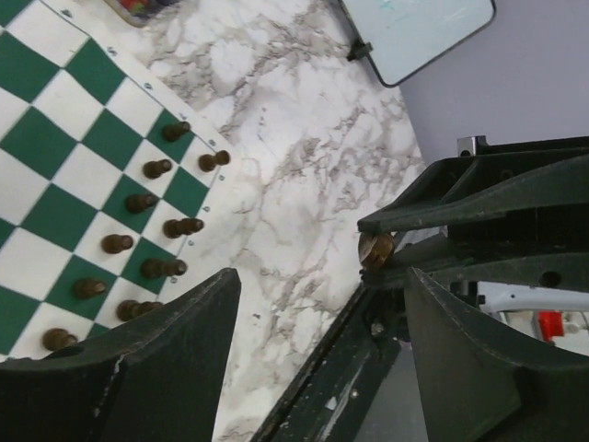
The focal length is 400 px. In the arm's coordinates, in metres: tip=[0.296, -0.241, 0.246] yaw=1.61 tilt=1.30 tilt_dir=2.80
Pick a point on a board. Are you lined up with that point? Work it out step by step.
Board: at (61, 110)
Where the gripper would land if it went straight down: (72, 298)
Gap right in the image: about -0.028 m
Gap up in the image: about 0.132 m
Image right, in the arm's axes = (cos(yaw), sin(yaw)) = (cos(1.61), sin(1.61)) = (-0.039, 0.999)
Image up, in the arm's axes = (-sin(yaw), cos(yaw)) = (-0.999, -0.039)
Move = gap right * image right + gap up * image up = -0.028 * (-0.039, 0.999) + 0.132 * (-0.999, -0.039) = (-0.131, -0.033) m
Target = tip + move = (0.296, -0.241) + (-0.131, -0.033) = (0.165, -0.274) m
Distance to move = sqrt((-0.131)^2 + (-0.033)^2) = 0.135 m
Lined up (within 0.02 m)? 0.135 >= 0.02, so no
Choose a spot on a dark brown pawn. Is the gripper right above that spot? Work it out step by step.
Dark brown pawn: at (155, 168)
Where the gripper would land if it went straight down: (72, 298)
Gap right in the image: about 0.040 m
Gap up in the image: about 0.107 m
Image right, in the arm's axes = (cos(yaw), sin(yaw)) = (cos(1.61), sin(1.61)) = (-0.039, 0.999)
Image up, in the arm's axes = (-sin(yaw), cos(yaw)) = (-0.999, -0.039)
Move = gap right * image right + gap up * image up = 0.040 * (-0.039, 0.999) + 0.107 * (-0.999, -0.039) = (-0.108, 0.036) m
Target = tip + move = (0.296, -0.241) + (-0.108, 0.036) = (0.188, -0.205) m
Distance to move = sqrt((-0.108)^2 + 0.036^2) = 0.114 m
Lined up (within 0.02 m)? 0.114 >= 0.02, so no
